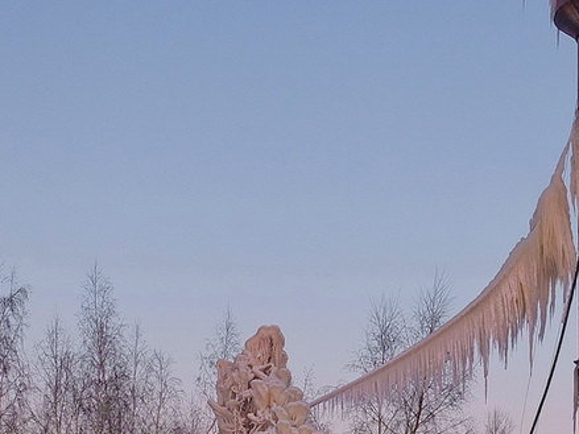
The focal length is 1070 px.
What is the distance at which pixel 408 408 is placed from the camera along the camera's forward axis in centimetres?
2748

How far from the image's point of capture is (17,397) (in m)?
30.7

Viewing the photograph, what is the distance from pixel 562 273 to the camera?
13.5 metres

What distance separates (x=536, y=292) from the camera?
13.5 meters

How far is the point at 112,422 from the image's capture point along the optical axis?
105ft

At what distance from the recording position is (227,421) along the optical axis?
1204cm

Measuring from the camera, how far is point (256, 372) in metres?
12.2

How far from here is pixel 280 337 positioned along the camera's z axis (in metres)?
12.6

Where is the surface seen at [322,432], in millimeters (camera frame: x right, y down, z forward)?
(365, 2400, 11811)

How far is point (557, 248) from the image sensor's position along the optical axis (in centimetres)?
1357
